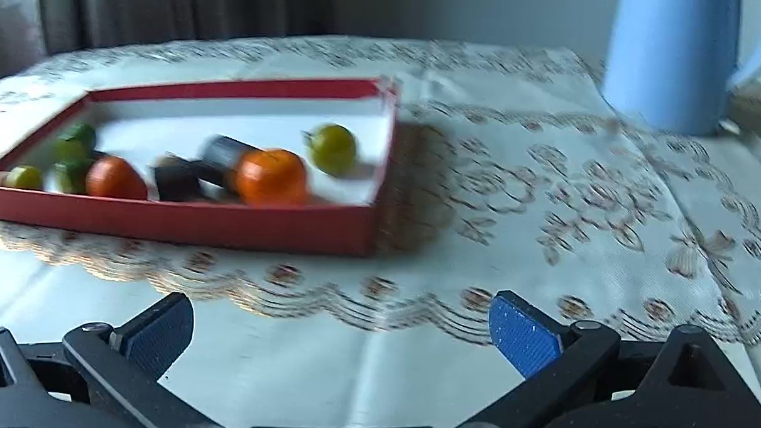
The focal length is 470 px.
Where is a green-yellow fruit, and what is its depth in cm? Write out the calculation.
Location: (330, 144)
Opposite edges: (328, 125), (336, 176)
Apparent size = sqrt((336 - 328)^2 + (176 - 125)^2) = 52 px
True size: about 3.5 cm
Depth = focal length * true size / apparent size = 470 * 3.5 / 52 = 31.6 cm
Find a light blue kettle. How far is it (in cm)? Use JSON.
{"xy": [672, 71], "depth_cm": 36.8}
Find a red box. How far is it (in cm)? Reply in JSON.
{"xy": [159, 107], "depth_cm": 43.1}
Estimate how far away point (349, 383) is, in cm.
18.9
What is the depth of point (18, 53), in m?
0.773
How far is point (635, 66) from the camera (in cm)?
40.1
